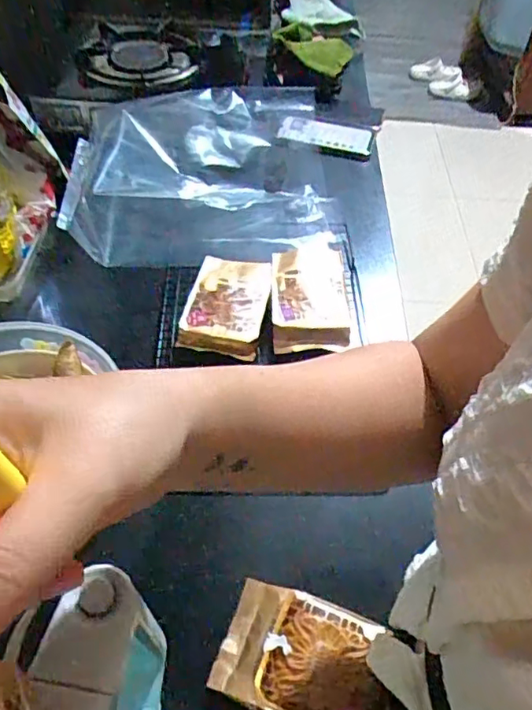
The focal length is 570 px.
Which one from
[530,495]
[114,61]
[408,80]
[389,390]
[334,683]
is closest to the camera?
[530,495]

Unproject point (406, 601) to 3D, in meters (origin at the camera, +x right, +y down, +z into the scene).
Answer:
(0.103, 0.181, 0.417)

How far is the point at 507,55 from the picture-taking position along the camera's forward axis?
86.04 inches

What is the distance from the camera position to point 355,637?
0.451 meters

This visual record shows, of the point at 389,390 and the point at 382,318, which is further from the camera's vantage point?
the point at 382,318

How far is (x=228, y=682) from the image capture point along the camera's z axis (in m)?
0.439

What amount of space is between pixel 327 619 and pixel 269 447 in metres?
0.268

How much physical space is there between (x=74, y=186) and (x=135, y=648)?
0.627 m

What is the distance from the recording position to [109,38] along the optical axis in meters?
1.011

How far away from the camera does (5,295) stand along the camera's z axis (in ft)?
2.370

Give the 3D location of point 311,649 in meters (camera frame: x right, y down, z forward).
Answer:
(0.035, 0.230, 0.443)

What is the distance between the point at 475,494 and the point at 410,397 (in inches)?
3.77

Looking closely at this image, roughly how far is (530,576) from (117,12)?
1185 millimetres

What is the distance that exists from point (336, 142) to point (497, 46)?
1.675m

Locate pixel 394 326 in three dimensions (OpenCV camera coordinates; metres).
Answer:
(0.200, -0.045, 0.886)

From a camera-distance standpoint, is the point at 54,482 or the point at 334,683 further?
the point at 334,683

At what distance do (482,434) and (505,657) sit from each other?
0.287ft

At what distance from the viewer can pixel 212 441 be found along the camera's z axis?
23.0cm

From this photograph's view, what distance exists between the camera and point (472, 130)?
7.751 ft

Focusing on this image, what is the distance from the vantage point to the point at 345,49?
114.0 cm

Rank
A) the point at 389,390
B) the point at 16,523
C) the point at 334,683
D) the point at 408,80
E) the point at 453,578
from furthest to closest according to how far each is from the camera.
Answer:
the point at 408,80
the point at 334,683
the point at 389,390
the point at 453,578
the point at 16,523

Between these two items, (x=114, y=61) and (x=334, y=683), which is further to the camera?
(x=114, y=61)

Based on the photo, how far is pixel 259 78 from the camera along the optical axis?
1.071m
